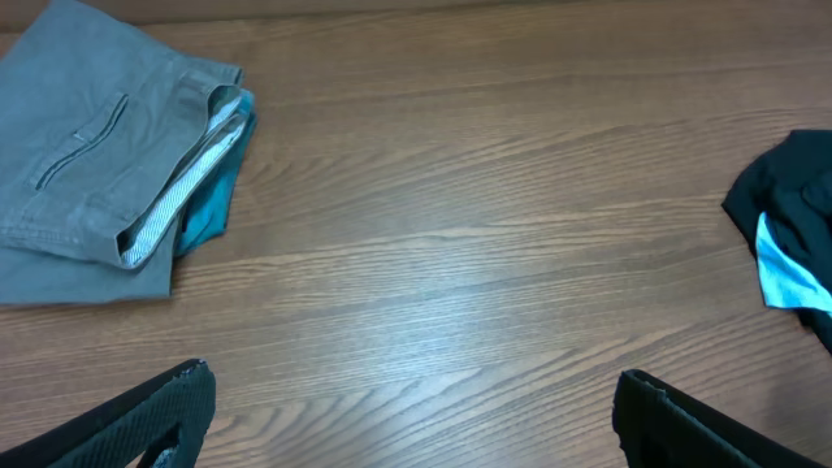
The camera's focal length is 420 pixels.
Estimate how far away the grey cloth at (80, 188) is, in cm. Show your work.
True size ≈ 29.4 cm
Opposite edges: (43, 302), (134, 28)
Apparent size = √((134 - 43)² + (302 - 28)²) = 289 px
Depth = focal length · true size / apparent size = 420 · 29.4 / 289 = 42.7 cm
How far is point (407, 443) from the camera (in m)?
0.415
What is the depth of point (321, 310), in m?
0.459
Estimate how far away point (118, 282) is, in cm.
39.8
